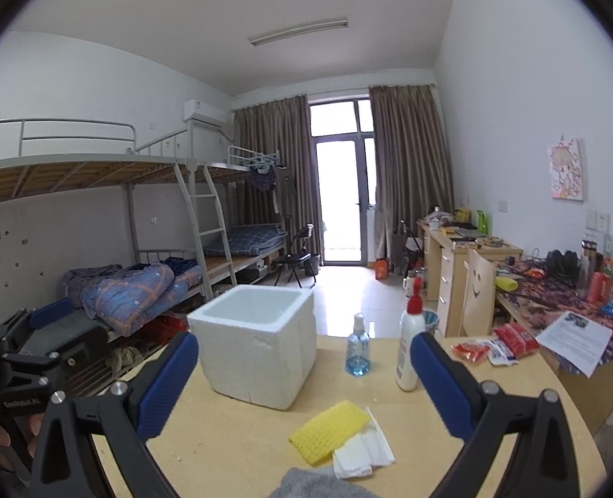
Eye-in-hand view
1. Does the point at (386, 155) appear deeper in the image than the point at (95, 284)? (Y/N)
Y
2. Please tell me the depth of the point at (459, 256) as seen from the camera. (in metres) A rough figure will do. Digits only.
1.4
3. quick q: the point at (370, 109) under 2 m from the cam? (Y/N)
N
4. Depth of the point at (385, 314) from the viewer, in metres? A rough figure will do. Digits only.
2.2
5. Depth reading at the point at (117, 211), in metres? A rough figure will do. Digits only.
2.0
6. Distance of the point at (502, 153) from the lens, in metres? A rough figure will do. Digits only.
1.4
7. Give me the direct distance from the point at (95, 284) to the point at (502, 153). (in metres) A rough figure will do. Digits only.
3.2
